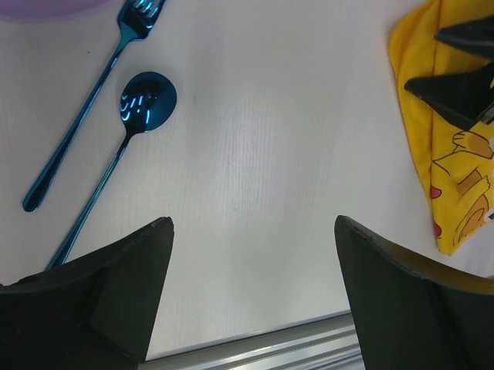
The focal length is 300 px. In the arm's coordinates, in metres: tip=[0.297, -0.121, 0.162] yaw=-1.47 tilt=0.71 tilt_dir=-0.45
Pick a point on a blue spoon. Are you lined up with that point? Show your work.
Blue spoon: pixel (148, 102)
Going straight down, the gripper lands at: (190, 166)
Offset right in the picture ≈ -0.033 m
Offset up in the picture ≈ 0.059 m
Picture right, in the arm's axes = (cos(yaw), sin(yaw)) = (cos(-1.47), sin(-1.47)) = (0.101, -0.995)
Picture up, in the arm's axes = (-sin(yaw), cos(yaw)) = (0.995, 0.101)
Move = offset right × picture right + offset up × picture up = -0.033 × (0.101, -0.995) + 0.059 × (0.995, 0.101) = (0.055, 0.039) m
New position = tip + move = (0.297, -0.121) + (0.055, 0.039) = (0.352, -0.082) m
Distance to move = √(0.055² + 0.039²) = 0.067 m
Lined up (within 0.02 m)? 0.067 ≥ 0.02, so no
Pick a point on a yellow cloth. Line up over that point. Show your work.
Yellow cloth: pixel (453, 161)
Going straight down, the gripper lands at: (190, 166)
Offset right in the picture ≈ 0.343 m
Offset up in the picture ≈ -0.022 m
Picture right, in the arm's axes = (cos(yaw), sin(yaw)) = (cos(-1.47), sin(-1.47)) = (0.101, -0.995)
Picture up, in the arm's axes = (-sin(yaw), cos(yaw)) = (0.995, 0.101)
Move = offset right × picture right + offset up × picture up = 0.343 × (0.101, -0.995) + (-0.022) × (0.995, 0.101) = (0.013, -0.344) m
New position = tip + move = (0.297, -0.121) + (0.013, -0.344) = (0.310, -0.465) m
Distance to move = √(0.013² + (-0.344)²) = 0.344 m
Lined up before moving (within 0.02 m)? 0.344 ≥ 0.02, so no
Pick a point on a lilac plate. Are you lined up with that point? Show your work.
Lilac plate: pixel (50, 13)
Going straight down, the gripper lands at: (190, 166)
Offset right in the picture ≈ -0.091 m
Offset up in the picture ≈ 0.119 m
Picture right, in the arm's axes = (cos(yaw), sin(yaw)) = (cos(-1.47), sin(-1.47)) = (0.101, -0.995)
Picture up, in the arm's axes = (-sin(yaw), cos(yaw)) = (0.995, 0.101)
Move = offset right × picture right + offset up × picture up = -0.091 × (0.101, -0.995) + 0.119 × (0.995, 0.101) = (0.109, 0.103) m
New position = tip + move = (0.297, -0.121) + (0.109, 0.103) = (0.406, -0.018) m
Distance to move = √(0.109² + 0.103²) = 0.150 m
Lined up (within 0.02 m)? 0.150 ≥ 0.02, so no
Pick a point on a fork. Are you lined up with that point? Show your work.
Fork: pixel (137, 17)
Going straight down, the gripper lands at: (190, 166)
Offset right in the picture ≈ -0.034 m
Offset up in the picture ≈ 0.121 m
Picture right, in the arm's axes = (cos(yaw), sin(yaw)) = (cos(-1.47), sin(-1.47)) = (0.101, -0.995)
Picture up, in the arm's axes = (-sin(yaw), cos(yaw)) = (0.995, 0.101)
Move = offset right × picture right + offset up × picture up = -0.034 × (0.101, -0.995) + 0.121 × (0.995, 0.101) = (0.117, 0.046) m
New position = tip + move = (0.297, -0.121) + (0.117, 0.046) = (0.414, -0.075) m
Distance to move = √(0.117² + 0.046²) = 0.126 m
Lined up (within 0.02 m)? 0.126 ≥ 0.02, so no
